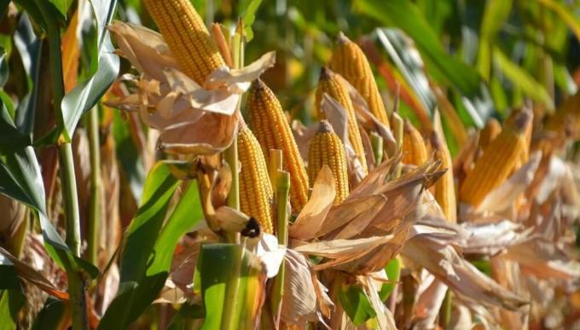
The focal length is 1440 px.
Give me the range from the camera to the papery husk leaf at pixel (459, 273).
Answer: approx. 1.94 m
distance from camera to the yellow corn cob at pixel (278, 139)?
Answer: approx. 1.66 m
